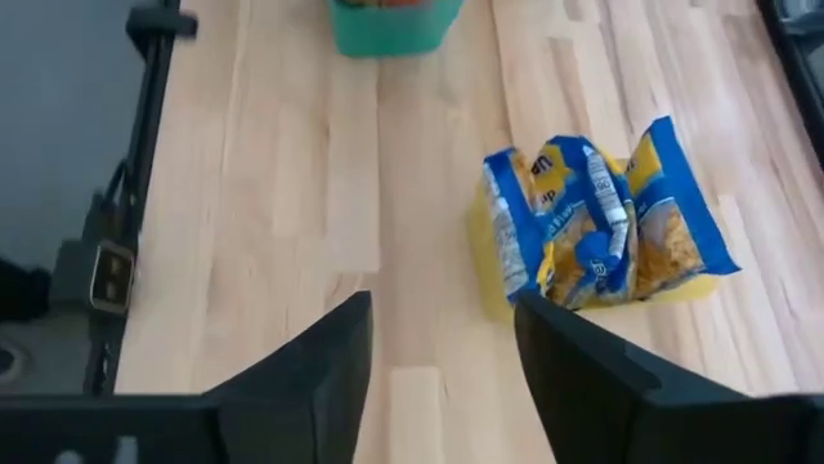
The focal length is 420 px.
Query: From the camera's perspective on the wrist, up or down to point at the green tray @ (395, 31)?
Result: Up.
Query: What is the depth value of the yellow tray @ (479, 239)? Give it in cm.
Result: 35.6 centimeters.
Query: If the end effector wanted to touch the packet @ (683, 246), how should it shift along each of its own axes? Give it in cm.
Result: Right: 18.0 centimeters, then down: 5.3 centimeters, then forward: 17.1 centimeters.
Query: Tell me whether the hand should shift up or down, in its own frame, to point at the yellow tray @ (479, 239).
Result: Down.
